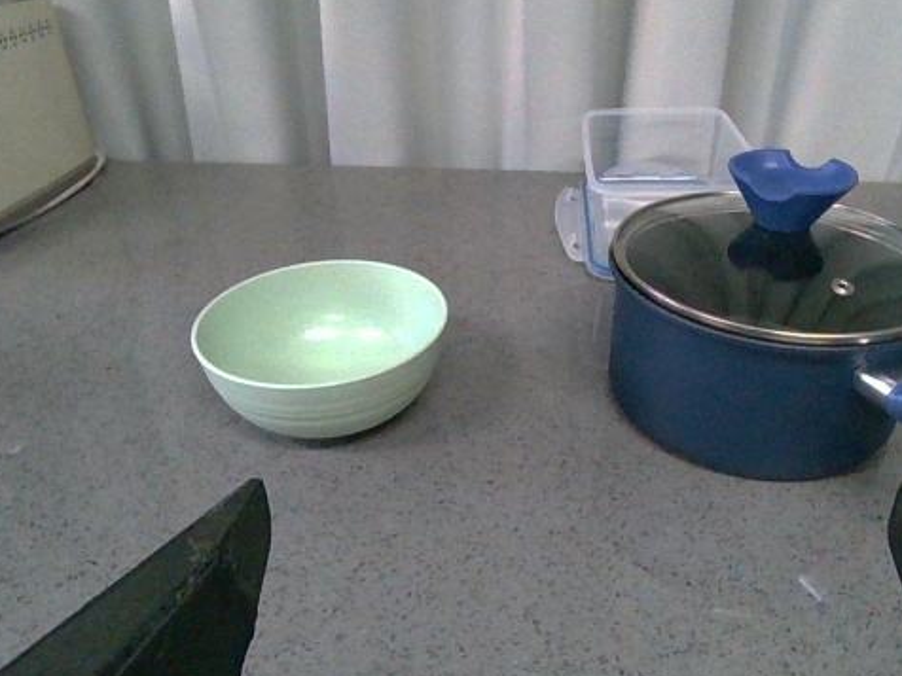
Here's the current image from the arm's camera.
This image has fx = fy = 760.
the green bowl near (x=315, y=349) side relative to gripper (left/right):
Left.
forward distance from the gripper tips along the gripper's pointing direction to the green bowl near (x=315, y=349):
12.4 in.
